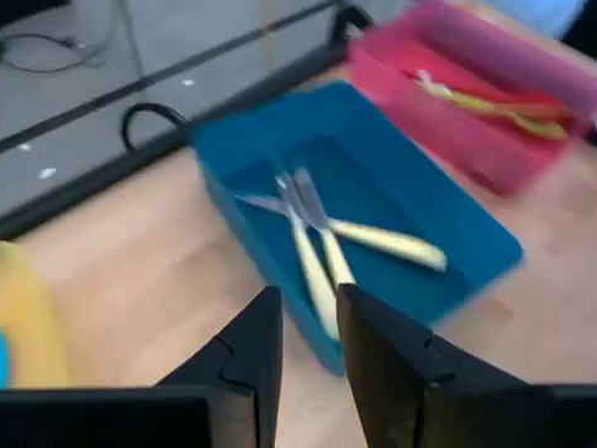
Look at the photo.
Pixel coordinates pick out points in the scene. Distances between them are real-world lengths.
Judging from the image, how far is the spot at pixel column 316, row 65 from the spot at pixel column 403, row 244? The spot at pixel column 403, row 244 lies at a distance from the spot at pixel column 316, row 65 of about 29 cm.
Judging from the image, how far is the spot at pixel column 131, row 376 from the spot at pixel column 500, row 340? The spot at pixel column 500, row 340 lies at a distance from the spot at pixel column 131, row 376 of about 32 cm.
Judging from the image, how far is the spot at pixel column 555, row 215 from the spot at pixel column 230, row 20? The spot at pixel column 230, row 20 lies at a distance from the spot at pixel column 555, row 215 of about 213 cm.
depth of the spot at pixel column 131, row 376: In this image, the depth of the spot at pixel column 131, row 376 is roughly 31 cm.
